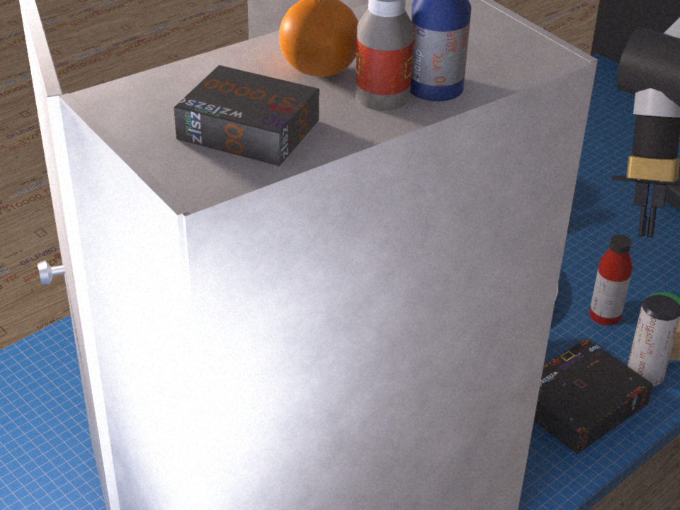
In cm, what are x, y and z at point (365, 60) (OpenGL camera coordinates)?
(2.1, 16.0, -95.3)

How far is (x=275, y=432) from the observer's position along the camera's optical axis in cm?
105.4

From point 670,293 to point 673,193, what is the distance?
0.263 meters

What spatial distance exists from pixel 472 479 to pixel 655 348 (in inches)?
16.46

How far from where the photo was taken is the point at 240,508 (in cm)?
108.4

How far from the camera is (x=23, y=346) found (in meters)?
1.690

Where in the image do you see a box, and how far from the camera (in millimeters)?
(247, 115), 905 millimeters

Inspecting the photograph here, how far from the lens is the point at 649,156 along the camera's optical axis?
1733mm

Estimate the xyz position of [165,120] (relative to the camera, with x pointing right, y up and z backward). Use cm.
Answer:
(-14.4, 11.1, -95.6)

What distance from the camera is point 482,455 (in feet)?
4.280

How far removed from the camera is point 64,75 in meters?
3.856

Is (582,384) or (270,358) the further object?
(582,384)

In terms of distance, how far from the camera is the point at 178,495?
43.35 inches

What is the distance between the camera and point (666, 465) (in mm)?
2557

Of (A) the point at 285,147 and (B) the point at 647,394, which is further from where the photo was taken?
(B) the point at 647,394

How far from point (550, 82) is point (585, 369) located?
0.690 meters

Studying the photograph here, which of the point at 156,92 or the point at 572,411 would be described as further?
the point at 572,411

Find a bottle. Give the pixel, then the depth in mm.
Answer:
(384, 56), 943 mm

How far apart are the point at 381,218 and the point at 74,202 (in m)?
0.284
